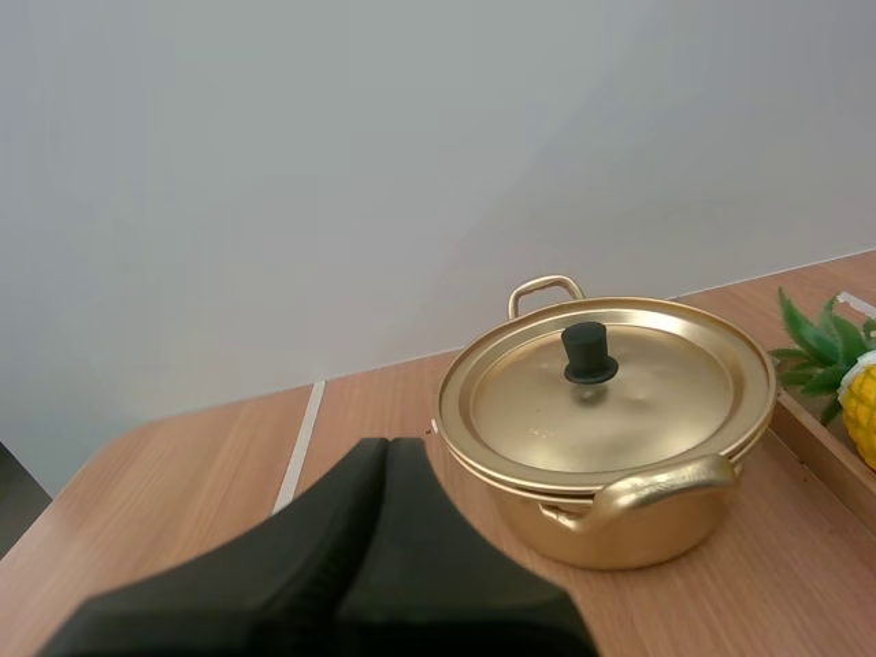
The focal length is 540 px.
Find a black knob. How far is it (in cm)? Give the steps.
Location: (585, 341)
Opposite edges: (587, 322), (592, 383)
Size in the image = √((592 - 587)² + (383 - 322)²) = 61 px
True size ≈ 3.2 cm
Distance = focal length × true size / size in the image = 540 × 3.2 / 61 = 28.3 cm
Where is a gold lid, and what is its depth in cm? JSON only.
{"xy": [691, 389], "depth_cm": 25.2}
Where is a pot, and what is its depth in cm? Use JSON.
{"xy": [607, 416], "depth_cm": 24.7}
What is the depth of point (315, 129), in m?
0.403
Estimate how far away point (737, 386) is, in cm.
24.9
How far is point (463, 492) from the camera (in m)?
0.329
